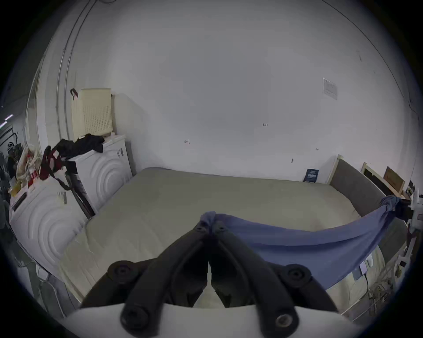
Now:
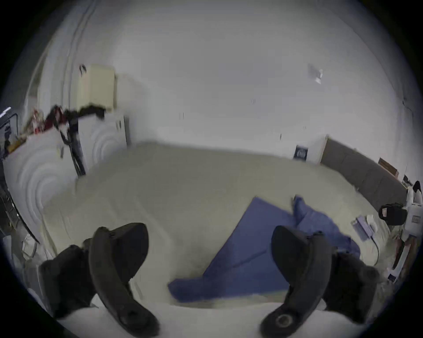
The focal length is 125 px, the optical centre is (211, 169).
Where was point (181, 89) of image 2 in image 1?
[184, 112]
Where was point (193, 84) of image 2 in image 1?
[197, 106]
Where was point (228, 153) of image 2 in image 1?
[237, 183]
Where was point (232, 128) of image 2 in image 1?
[241, 154]
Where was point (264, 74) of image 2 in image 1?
[278, 92]
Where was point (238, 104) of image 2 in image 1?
[248, 129]
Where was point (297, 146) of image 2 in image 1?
[308, 169]
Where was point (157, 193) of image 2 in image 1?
hidden
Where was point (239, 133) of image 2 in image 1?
[249, 159]
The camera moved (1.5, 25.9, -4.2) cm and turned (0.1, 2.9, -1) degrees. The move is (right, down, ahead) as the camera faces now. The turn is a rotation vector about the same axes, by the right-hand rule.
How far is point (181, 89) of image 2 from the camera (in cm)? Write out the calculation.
In image 1: (184, 112)
Lens distortion: too large to triangulate
Depth by eye ≈ 96.7 cm
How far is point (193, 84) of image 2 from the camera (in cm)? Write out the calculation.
In image 1: (197, 106)
Lens distortion: too large to triangulate
Depth by eye ≈ 94.1 cm
